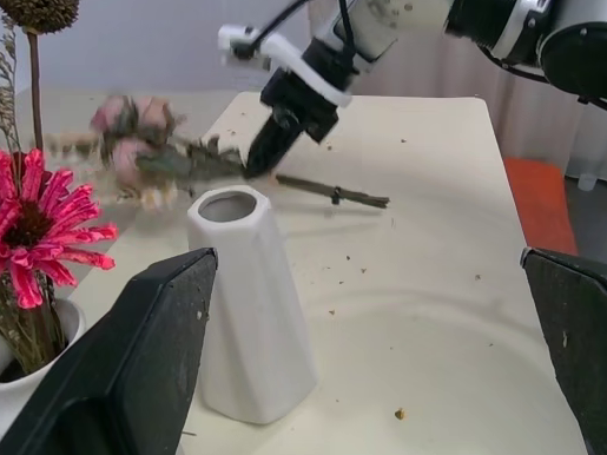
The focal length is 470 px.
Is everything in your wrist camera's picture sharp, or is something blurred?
Partly blurred, especially the roses
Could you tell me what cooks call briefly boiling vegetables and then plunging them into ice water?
Blanching
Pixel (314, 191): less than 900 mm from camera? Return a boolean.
true
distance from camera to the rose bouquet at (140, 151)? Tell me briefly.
Depth: 395 mm.
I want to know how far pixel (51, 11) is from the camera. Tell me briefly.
174 mm, roughly.
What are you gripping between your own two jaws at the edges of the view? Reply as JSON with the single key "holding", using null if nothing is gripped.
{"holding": null}
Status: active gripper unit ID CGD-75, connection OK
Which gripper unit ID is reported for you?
The reported gripper unit ID is CGD-75.
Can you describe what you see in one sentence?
Another robot arm holds dried pink roses over a pale table scattered with small bits of debris, with a white vase in front and a bright pink flower in a white container at the left.
